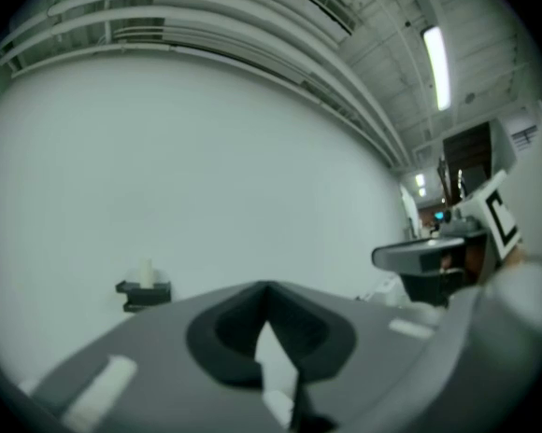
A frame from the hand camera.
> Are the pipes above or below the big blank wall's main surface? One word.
Above
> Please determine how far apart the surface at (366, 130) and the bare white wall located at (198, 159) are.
222.6 cm.
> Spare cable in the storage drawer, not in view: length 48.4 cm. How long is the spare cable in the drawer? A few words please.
48.4 cm long
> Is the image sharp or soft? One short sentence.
It's soft and somewhat blurry overall.
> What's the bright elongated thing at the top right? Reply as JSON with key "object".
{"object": "ceiling light"}
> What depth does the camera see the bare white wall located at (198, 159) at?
54.4 cm.
